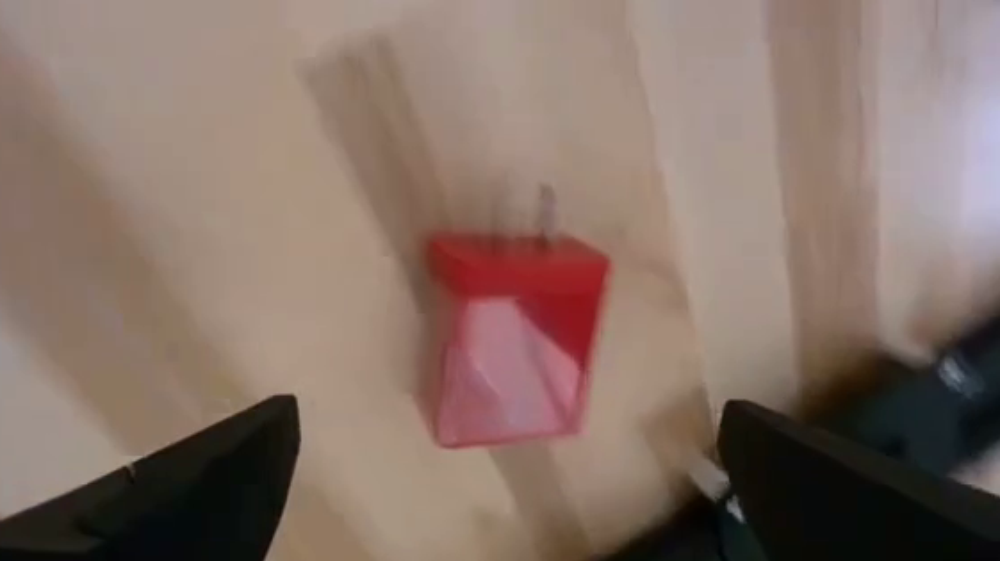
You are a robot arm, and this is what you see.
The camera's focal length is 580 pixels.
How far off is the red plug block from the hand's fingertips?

4.8cm.

